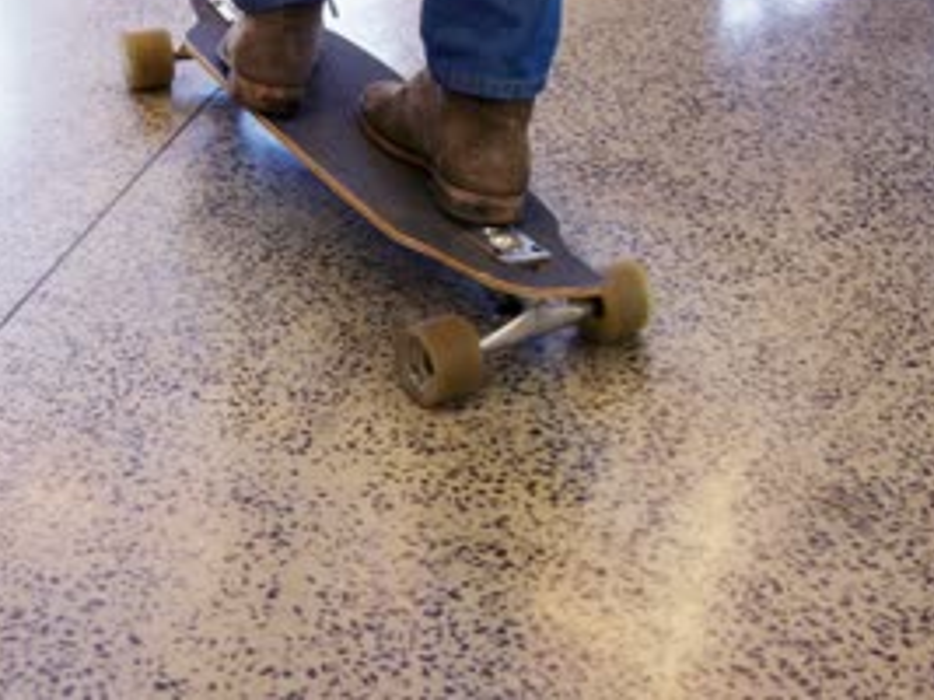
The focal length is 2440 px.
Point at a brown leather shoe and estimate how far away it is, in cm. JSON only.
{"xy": [456, 145], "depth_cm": 303.7}
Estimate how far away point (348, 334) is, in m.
3.03
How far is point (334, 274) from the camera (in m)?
3.16
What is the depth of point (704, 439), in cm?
280.5
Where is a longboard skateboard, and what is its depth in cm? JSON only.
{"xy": [411, 211], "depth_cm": 307.5}
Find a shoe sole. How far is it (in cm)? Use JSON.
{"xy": [449, 194], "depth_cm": 305.5}
